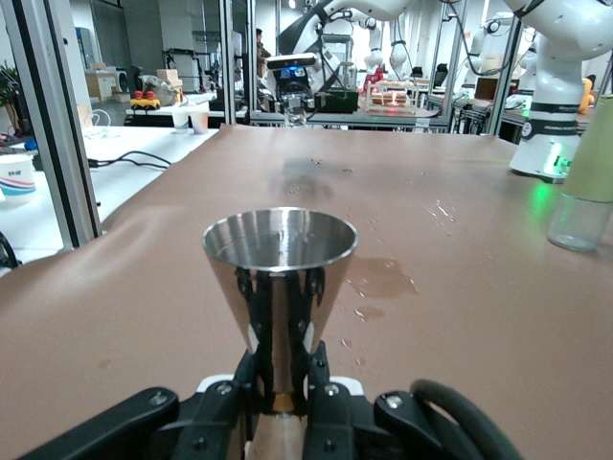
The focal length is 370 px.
1. From this vantage point, how far off is the metal cup at (x=279, y=287) in millimetres? A rough figure will do. Leave out the unit.
96
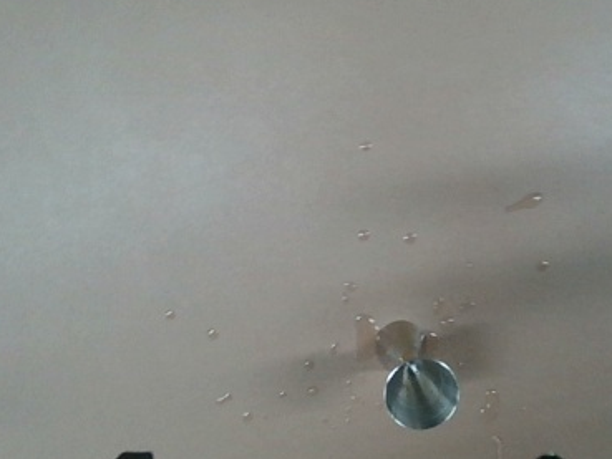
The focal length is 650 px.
2. From this vantage point, how far off is pixel (x=599, y=254) in millimetres? A rough figure will do. Leave out the unit.
500
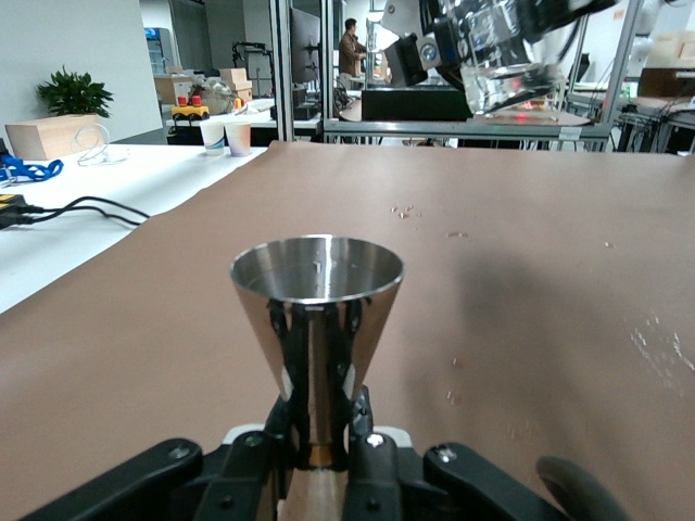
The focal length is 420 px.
3. From this vantage point, how far off is pixel (x=462, y=411) in millimetres? A rough figure will do. Leave out the unit.
298
